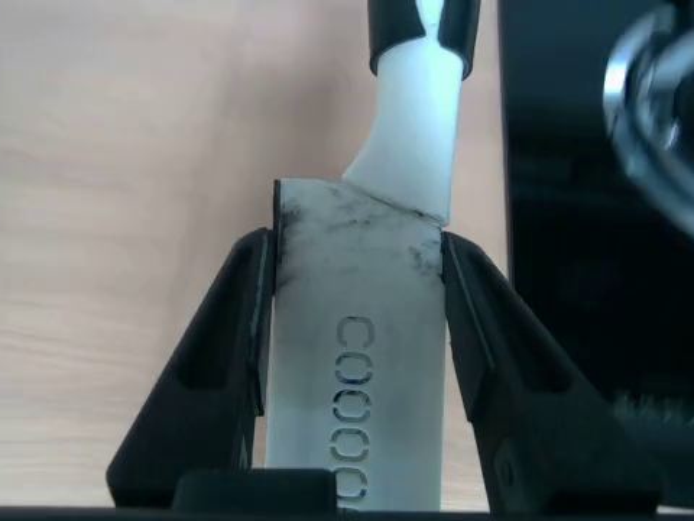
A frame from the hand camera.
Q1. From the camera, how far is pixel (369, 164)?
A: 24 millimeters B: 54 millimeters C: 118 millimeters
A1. C: 118 millimeters

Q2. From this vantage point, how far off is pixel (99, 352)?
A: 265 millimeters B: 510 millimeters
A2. A: 265 millimeters

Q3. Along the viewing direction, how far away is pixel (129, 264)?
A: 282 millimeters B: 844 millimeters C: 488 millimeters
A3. A: 282 millimeters

